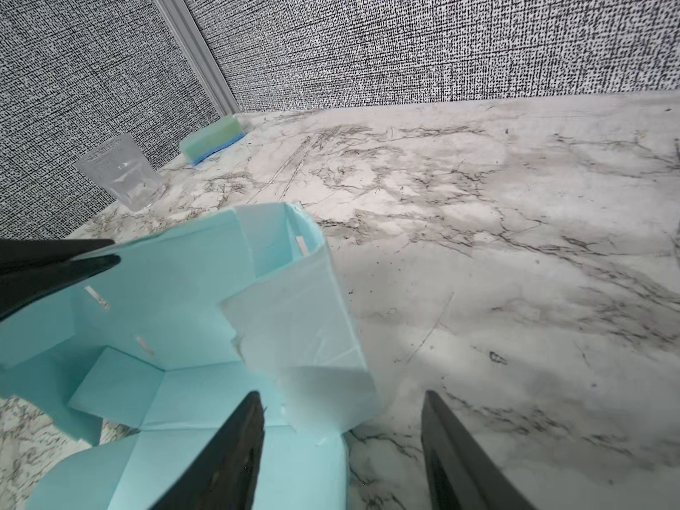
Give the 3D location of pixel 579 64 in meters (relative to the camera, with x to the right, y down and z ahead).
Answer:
(0.251, -0.187, 0.290)

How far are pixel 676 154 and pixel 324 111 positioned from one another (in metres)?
0.421

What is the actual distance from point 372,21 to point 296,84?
0.202 m

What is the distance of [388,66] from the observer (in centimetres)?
41.6

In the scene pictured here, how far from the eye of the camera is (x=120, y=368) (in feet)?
0.614

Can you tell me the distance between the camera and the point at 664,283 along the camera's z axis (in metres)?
0.148

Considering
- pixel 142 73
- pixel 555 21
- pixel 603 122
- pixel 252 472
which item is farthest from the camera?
pixel 142 73

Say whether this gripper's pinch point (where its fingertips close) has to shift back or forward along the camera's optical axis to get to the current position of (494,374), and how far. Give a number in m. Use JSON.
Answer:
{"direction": "forward", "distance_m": 0.052}

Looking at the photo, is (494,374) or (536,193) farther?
(536,193)

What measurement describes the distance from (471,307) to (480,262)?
35mm

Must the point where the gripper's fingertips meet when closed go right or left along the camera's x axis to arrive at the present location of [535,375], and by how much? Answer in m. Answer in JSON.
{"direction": "right", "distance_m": 0.097}

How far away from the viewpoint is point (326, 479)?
141mm

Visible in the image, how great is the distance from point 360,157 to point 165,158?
1.733ft

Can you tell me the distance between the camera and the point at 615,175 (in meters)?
0.200

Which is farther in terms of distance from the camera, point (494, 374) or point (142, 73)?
point (142, 73)

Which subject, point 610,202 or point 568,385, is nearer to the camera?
point 568,385

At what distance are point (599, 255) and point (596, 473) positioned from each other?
110 millimetres

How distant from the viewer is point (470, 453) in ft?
0.220

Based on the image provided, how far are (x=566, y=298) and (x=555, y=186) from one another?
0.095 m

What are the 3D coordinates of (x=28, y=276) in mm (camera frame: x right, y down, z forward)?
(-114, 7, 106)

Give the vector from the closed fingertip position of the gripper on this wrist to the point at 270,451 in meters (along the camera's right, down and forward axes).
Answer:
(-0.037, 0.053, 0.063)

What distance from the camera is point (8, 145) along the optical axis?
1.546 ft

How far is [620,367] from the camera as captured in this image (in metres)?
0.133

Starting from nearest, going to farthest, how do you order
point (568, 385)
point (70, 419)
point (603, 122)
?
point (568, 385)
point (70, 419)
point (603, 122)

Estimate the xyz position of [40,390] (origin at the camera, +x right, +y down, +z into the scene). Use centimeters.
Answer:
(-15.9, 6.7, 15.6)

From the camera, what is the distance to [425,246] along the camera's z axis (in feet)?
0.715

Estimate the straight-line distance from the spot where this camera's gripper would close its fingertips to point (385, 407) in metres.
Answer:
0.071
